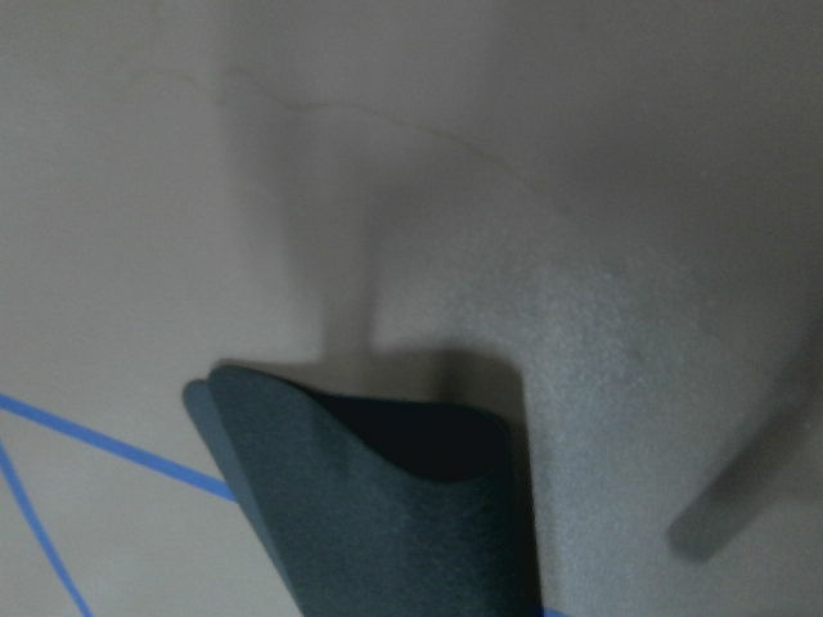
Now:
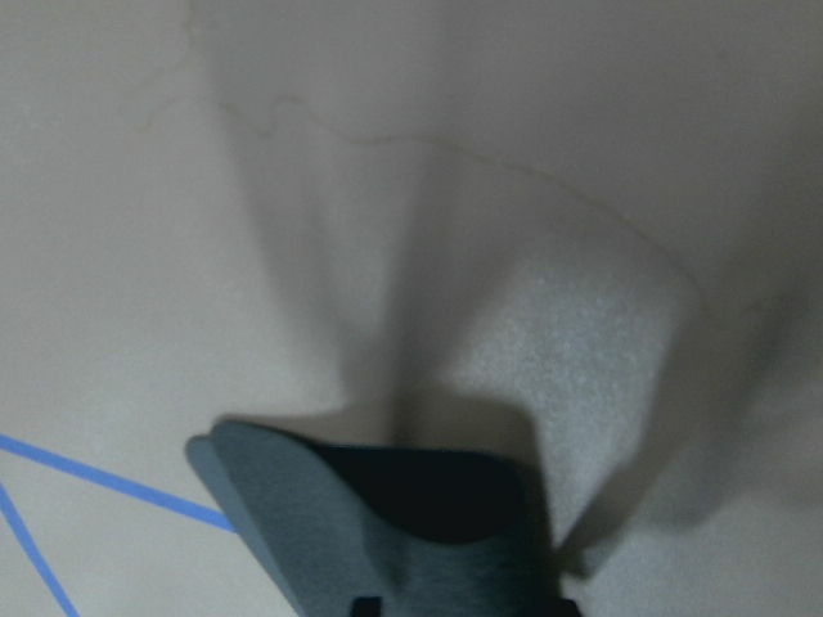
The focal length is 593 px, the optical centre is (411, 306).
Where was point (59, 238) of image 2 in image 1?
[54, 202]
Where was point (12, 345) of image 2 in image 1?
[15, 306]
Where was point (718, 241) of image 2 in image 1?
[604, 195]
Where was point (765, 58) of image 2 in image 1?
[622, 27]
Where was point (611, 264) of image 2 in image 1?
[517, 219]
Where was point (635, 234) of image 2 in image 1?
[535, 190]
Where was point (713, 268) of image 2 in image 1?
[603, 221]
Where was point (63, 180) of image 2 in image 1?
[56, 148]
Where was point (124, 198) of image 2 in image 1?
[106, 164]
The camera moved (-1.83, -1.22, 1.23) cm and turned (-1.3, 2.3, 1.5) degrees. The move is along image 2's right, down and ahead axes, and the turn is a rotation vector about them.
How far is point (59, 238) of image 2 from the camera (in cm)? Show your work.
Match in image 1: (54, 202)
Lens distortion: small
Corrected for the turn = (54, 202) rotated by (1.3, -2.3, -1.5) degrees = (16, 195)
Disparity in x = 16 - 59 = -43 px
Pixels from centre = 16 - 411 = -395 px
Depth = (focal length * move right - pixels from centre * move ahead) / disparity = (593 * (-1.83) - (-395) * 1.23) / (-43) = (-1085.19 - (-485.85)) / (-43) = -599.34 / (-43) = 13.9 cm
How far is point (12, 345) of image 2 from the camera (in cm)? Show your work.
Match in image 1: (15, 306)
Lens distortion: small
Corrected for the turn = (15, 306) rotated by (1.3, -2.3, -1.5) degrees = (-20, 303)
Disparity in y = 303 - 345 = -42 px
Pixels from centre = 303 - 306 = -3 px
Depth = (focal length * move down - pixels from centre * move ahead) / disparity = (593 * (-1.22) - (-3) * 1.23) / (-42) = (-723.46 - (-3.69)) / (-42) = -719.77 / (-42) = 17.1 cm
